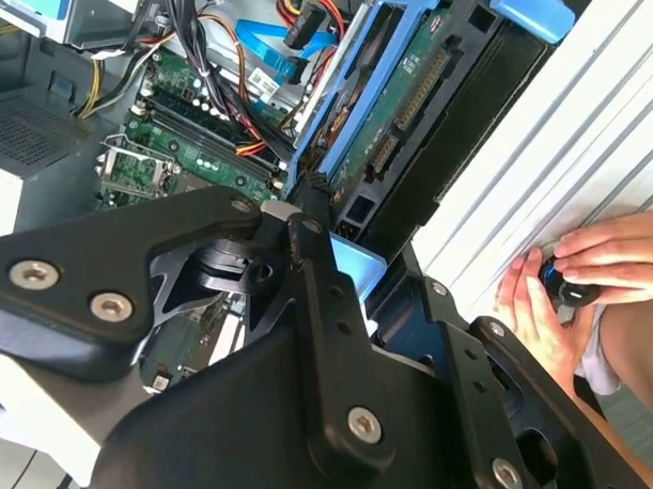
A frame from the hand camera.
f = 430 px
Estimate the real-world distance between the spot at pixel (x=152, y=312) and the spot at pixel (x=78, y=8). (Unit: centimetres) 26.5 centimetres
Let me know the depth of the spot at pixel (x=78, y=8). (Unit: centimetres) 24.9 centimetres
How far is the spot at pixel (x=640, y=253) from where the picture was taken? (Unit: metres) 0.410 metres
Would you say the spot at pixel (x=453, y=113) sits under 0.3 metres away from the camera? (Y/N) Y
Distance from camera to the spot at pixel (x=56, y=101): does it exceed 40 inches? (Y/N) N
